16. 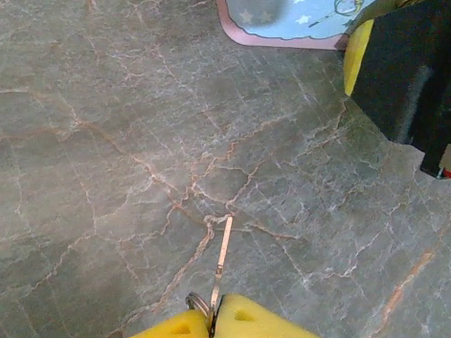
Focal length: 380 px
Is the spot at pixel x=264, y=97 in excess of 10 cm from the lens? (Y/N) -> Y.
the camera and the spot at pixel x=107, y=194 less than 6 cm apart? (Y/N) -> N.
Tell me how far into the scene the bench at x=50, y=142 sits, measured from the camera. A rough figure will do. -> 14 cm.
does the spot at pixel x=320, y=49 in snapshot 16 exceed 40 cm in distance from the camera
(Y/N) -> N.
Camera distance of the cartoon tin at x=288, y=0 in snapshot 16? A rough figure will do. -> 16 cm.
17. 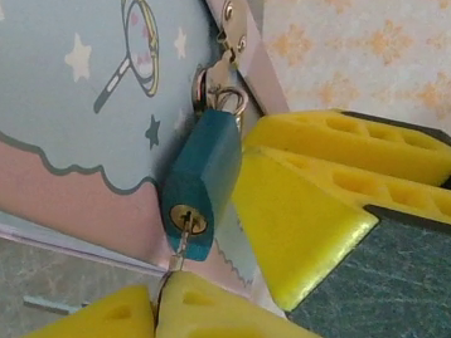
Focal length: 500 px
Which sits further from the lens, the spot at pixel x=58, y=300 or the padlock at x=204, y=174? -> The spot at pixel x=58, y=300.
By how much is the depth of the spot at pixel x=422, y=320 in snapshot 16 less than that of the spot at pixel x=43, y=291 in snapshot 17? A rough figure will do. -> 7 cm.
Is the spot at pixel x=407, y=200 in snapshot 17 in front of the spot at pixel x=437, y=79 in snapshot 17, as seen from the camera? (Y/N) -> Y.
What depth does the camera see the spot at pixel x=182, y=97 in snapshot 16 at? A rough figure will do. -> 17 cm.
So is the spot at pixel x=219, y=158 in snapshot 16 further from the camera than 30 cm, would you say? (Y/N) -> N.
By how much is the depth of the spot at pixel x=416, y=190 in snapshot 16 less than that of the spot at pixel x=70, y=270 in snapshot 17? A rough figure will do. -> 7 cm.
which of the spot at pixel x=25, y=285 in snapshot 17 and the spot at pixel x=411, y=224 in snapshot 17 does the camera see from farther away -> The spot at pixel x=25, y=285 in snapshot 17.
